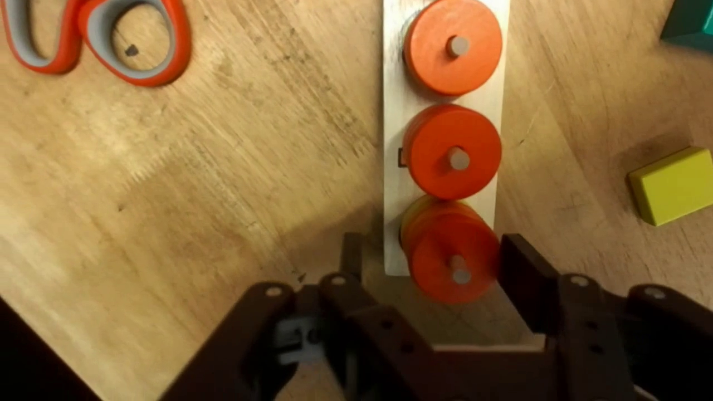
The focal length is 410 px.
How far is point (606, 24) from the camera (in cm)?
18.1
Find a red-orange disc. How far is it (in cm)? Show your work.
Pixel: (447, 231)
Opposite edges: (404, 250), (499, 250)
Apparent span = 499 - 404 = 95 px
True span ≈ 3.6 cm
Distance from the camera = focal length * true span / apparent span = 410 * 3.6 / 95 = 15.5 cm
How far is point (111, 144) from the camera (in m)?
0.200
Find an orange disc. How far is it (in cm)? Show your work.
Pixel: (454, 35)
Opposite edges: (404, 48), (502, 48)
Apparent span = 502 - 404 = 98 px
True span ≈ 3.7 cm
Distance from the camera = focal length * true span / apparent span = 410 * 3.7 / 98 = 15.5 cm
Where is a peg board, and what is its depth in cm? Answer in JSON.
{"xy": [404, 102], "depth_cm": 18.0}
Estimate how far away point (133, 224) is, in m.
0.212
